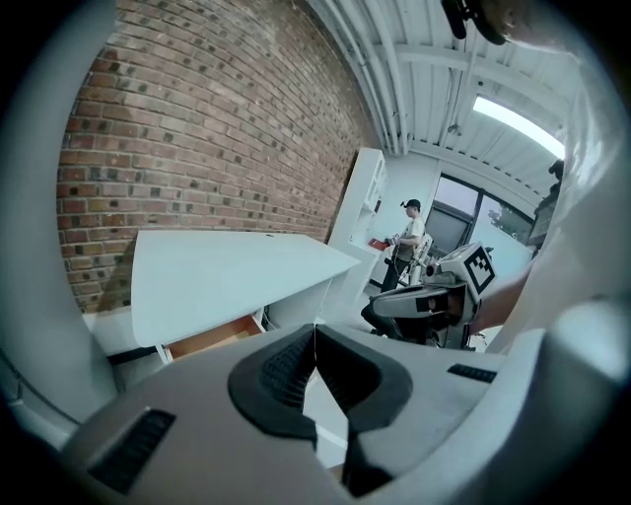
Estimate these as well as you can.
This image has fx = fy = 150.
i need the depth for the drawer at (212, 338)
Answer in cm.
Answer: 37.6
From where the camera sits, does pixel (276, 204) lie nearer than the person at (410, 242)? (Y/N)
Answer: Y
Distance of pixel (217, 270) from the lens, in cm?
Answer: 42.4
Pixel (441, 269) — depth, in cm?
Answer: 19.9
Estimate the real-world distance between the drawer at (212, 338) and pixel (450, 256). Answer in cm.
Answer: 63.5
